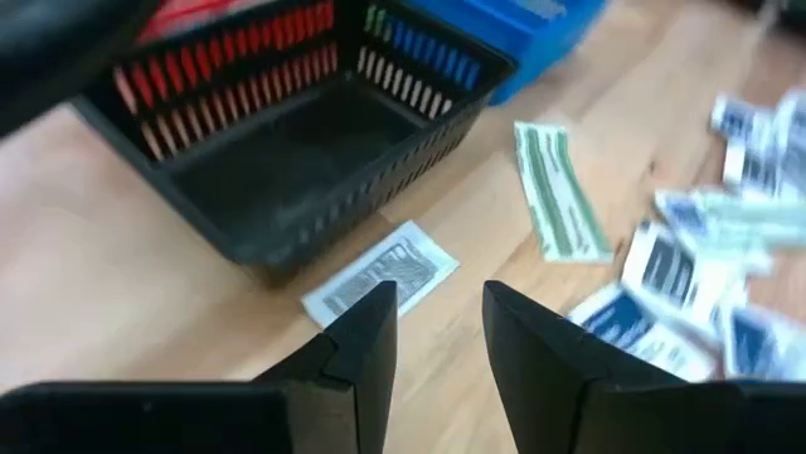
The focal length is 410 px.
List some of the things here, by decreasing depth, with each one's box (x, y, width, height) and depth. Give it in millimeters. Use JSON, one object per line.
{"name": "white printed packet", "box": [710, 93, 65, 57], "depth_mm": 285}
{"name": "white printed packet", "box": [723, 139, 82, 62], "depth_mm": 248}
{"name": "white printed packet", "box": [691, 190, 115, 57], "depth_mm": 225}
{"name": "black plastic basket", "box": [76, 0, 438, 275], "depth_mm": 213}
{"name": "white printed packet", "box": [655, 190, 120, 85], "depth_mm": 212}
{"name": "green striped packet", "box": [515, 122, 98, 140], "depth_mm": 202}
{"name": "white printed packet", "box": [622, 221, 122, 128], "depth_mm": 188}
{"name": "white printed packet", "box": [302, 221, 158, 107], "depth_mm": 180}
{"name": "blue and white packet", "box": [568, 282, 147, 100], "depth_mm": 176}
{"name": "white printed packet", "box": [720, 305, 86, 76], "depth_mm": 175}

